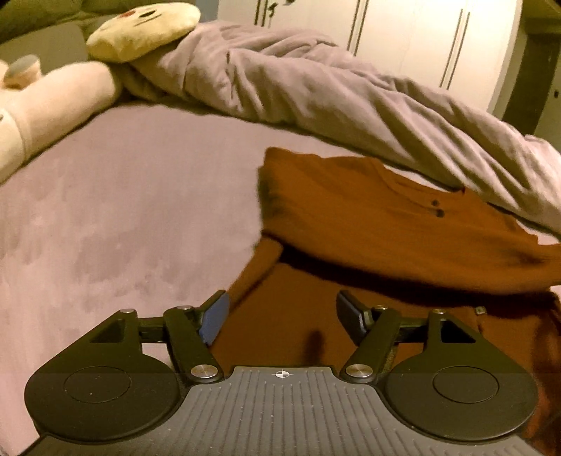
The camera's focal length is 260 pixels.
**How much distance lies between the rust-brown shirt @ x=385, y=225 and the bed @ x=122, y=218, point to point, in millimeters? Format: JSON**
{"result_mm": 278}

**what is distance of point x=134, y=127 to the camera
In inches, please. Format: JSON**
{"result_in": 15}

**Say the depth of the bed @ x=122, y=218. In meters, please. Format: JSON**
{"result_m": 0.23}

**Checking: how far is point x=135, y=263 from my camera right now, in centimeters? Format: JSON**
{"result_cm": 19}

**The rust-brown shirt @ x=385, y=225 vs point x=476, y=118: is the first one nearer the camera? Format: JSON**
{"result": true}

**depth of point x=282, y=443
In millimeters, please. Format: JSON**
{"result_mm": 39}

